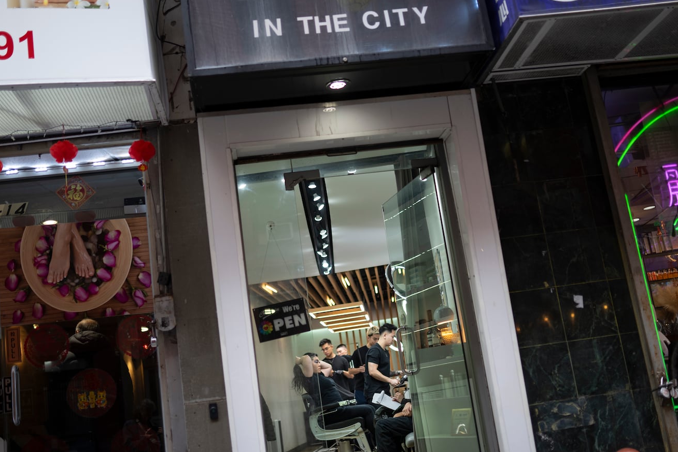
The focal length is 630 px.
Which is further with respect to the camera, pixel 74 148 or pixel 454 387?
pixel 454 387

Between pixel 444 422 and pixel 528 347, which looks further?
pixel 444 422

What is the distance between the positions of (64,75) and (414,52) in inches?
73.8

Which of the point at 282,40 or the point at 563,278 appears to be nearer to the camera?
the point at 282,40

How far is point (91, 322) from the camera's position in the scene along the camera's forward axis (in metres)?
4.01

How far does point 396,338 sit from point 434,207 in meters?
1.59

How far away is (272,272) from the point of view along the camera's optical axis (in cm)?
424

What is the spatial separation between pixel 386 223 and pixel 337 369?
228cm

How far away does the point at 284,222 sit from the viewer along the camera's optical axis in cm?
436

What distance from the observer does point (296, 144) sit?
416 centimetres

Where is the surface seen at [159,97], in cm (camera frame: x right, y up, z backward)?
(-103, 74, -361)

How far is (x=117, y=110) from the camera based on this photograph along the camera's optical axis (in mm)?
3766

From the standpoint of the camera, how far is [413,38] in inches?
140

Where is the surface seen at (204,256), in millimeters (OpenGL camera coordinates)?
(-845, -190, -3980)

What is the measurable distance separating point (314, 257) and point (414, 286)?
2.80ft

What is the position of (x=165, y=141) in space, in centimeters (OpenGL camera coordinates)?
(-112, 55, -409)

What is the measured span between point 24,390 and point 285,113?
2369 mm

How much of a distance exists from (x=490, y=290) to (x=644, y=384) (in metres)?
1.13

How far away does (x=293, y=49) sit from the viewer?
3501mm

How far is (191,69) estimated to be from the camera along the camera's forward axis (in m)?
3.41

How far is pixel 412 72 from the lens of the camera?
385cm
